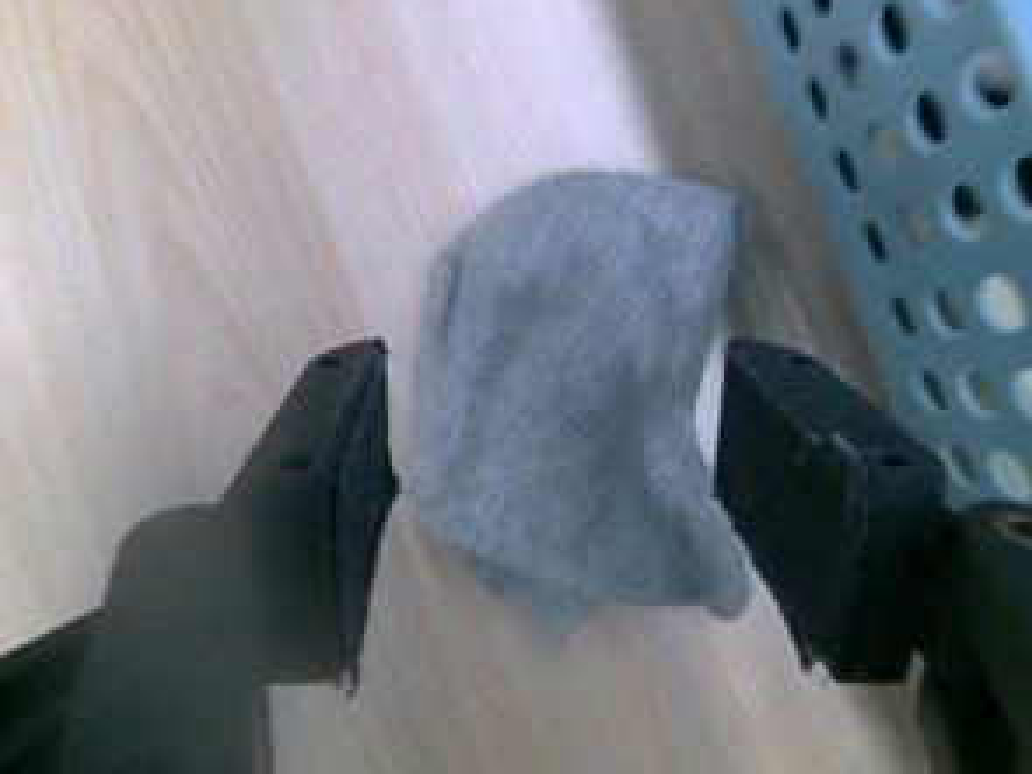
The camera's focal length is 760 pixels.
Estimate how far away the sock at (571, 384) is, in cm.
14.8
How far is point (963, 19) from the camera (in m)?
0.098
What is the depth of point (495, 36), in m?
0.174
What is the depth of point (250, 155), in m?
0.174
